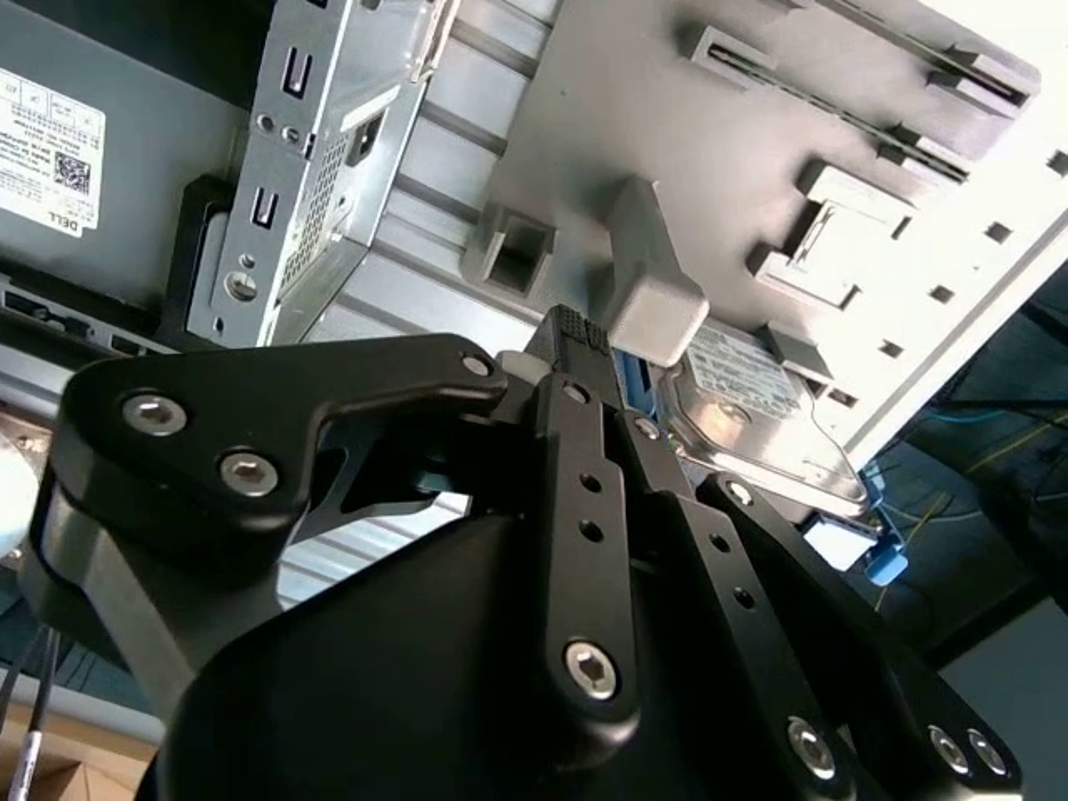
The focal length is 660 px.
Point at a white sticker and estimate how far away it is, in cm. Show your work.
Pixel: (50, 132)
Edge pixels: (52, 92), (52, 227)
Span in pixels = 227 − 92 = 135 px
Physical span ≈ 4.1 cm
Depth = focal length × physical span ÷ span in pixels = 660 × 4.1 ÷ 135 = 20.0 cm
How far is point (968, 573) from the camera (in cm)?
166.3
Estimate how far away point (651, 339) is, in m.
0.230
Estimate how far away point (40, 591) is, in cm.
8.0
